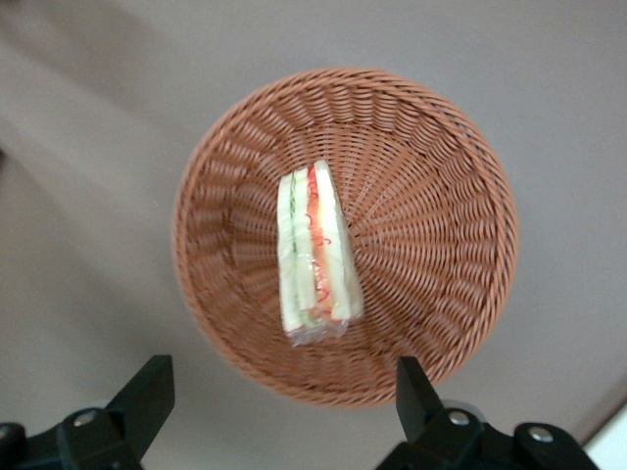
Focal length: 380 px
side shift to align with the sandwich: 13 mm right
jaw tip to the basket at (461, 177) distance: 232 mm
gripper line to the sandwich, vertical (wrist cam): 21 mm up
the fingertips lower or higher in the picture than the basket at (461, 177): lower
